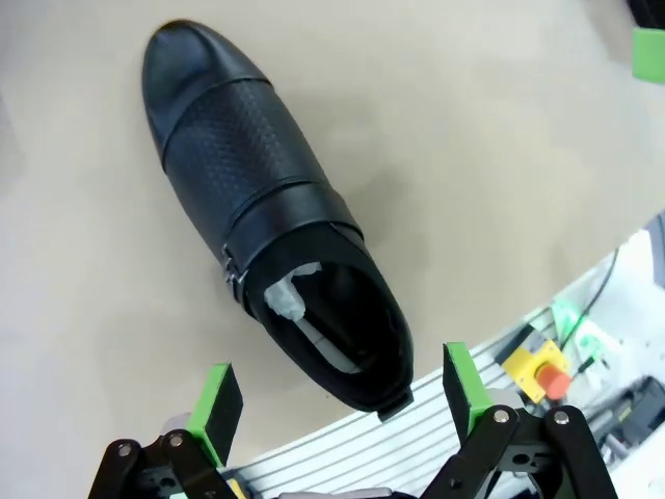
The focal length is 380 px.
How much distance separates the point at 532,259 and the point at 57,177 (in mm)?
395

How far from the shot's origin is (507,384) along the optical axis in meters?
0.504

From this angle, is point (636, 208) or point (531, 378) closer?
point (636, 208)

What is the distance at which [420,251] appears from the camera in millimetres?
282

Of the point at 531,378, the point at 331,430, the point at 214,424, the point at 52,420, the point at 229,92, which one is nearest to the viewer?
the point at 214,424

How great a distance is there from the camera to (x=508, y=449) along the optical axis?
0.084m

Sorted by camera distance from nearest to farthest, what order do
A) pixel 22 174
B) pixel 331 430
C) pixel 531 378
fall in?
pixel 22 174 < pixel 531 378 < pixel 331 430

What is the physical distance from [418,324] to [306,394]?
0.110 m

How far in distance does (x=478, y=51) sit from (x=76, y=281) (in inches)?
14.22

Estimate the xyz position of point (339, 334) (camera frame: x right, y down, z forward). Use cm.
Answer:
(0.3, 4.8, 22.8)

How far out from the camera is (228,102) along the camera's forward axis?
192 millimetres

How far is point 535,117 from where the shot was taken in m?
0.268

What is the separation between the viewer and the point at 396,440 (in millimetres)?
505

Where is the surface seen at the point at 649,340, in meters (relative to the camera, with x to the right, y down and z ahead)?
(0.415, 0.110, 0.359)

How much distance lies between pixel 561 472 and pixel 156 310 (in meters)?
0.273

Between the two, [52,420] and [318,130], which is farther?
[52,420]

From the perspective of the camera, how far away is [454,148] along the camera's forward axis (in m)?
0.265

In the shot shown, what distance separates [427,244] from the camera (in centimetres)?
28.2

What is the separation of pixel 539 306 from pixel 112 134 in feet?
1.268

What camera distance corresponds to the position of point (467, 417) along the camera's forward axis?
0.098 metres

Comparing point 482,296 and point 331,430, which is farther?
point 331,430

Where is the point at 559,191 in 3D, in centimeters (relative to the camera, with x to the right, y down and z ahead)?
(20.0, -5.7, 28.8)

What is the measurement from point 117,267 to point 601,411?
2.641 ft
